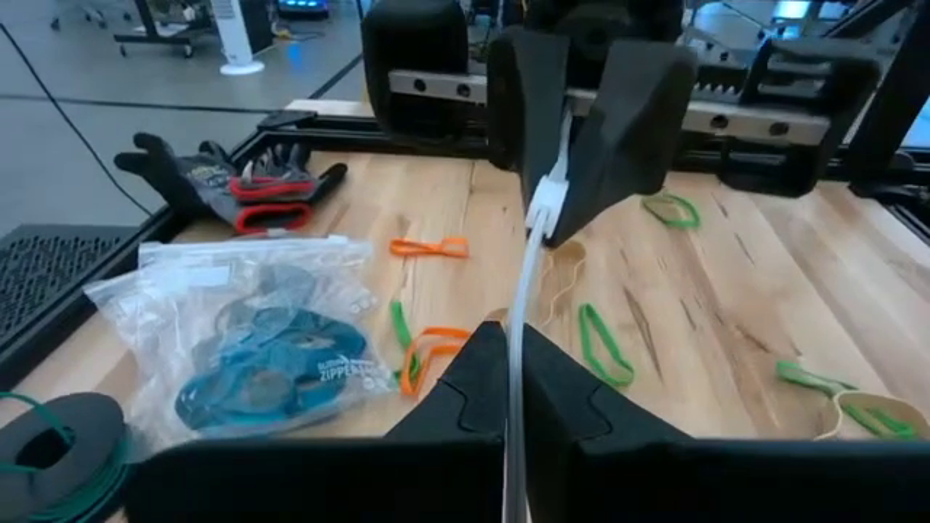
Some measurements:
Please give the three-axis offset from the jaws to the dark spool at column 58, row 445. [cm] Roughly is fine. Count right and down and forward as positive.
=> -23, 12, 10
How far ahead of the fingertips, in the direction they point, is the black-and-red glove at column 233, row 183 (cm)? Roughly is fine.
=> 32
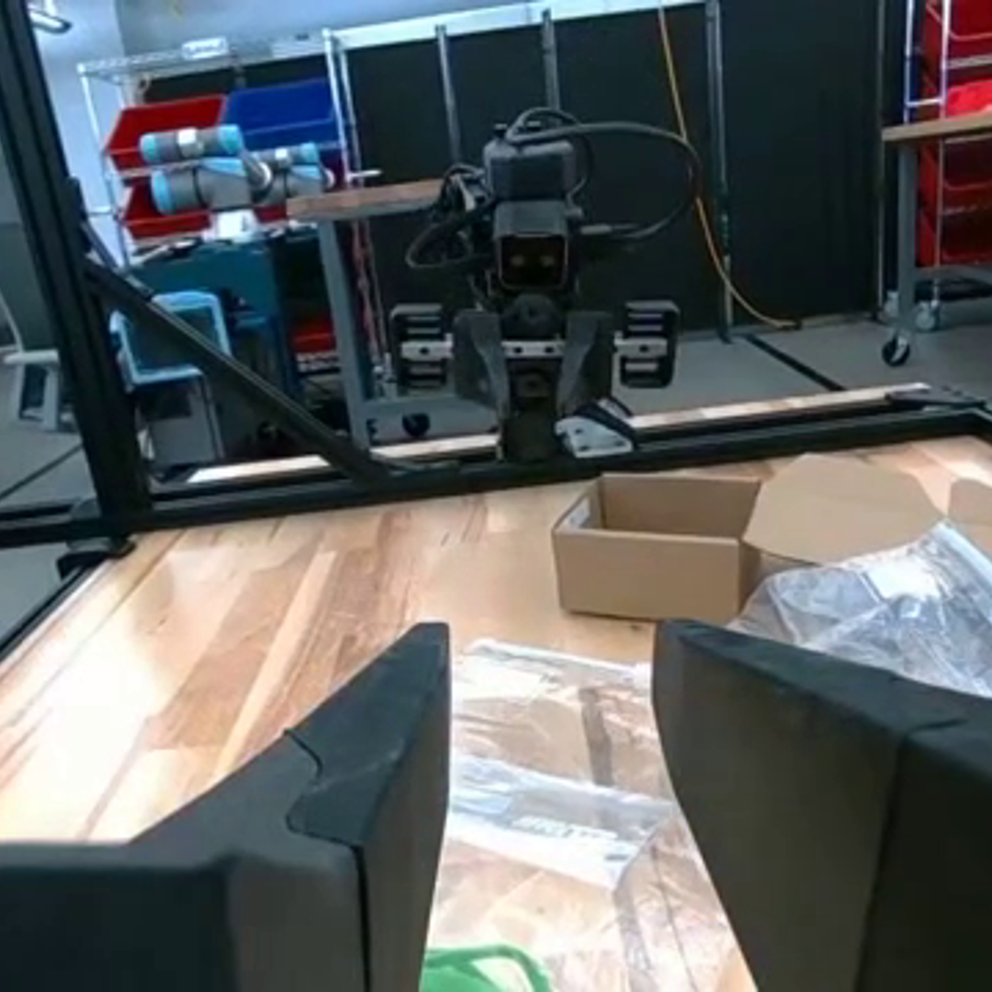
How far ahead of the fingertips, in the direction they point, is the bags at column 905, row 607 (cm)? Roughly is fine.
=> 22
